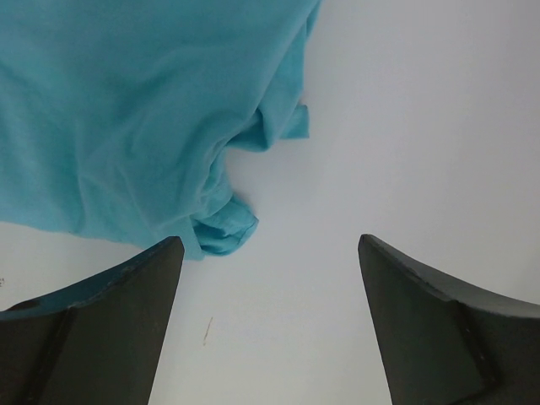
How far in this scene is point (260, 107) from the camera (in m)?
0.171

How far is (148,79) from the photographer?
6.71 inches

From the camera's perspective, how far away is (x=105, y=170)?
0.176 metres

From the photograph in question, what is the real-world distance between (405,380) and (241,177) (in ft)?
0.515

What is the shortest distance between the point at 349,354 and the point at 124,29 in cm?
29.0

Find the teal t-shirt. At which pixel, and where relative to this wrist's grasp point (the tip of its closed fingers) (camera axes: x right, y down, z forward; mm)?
(110,109), offset (-84, -68, 26)

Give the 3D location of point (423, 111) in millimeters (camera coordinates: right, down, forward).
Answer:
(112, -68, 242)

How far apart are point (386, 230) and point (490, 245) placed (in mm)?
109

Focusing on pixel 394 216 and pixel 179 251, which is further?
pixel 394 216

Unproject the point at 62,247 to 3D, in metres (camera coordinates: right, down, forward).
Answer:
(-0.134, 0.028, 0.210)

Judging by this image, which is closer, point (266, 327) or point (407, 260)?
point (407, 260)

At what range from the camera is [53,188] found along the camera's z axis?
17.7 centimetres

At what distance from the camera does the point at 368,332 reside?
28.6cm

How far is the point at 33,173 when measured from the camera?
173 mm

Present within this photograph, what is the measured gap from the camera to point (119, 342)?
0.294 ft

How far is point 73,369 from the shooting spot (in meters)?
0.070

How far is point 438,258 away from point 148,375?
0.252 m

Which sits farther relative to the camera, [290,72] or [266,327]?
[266,327]
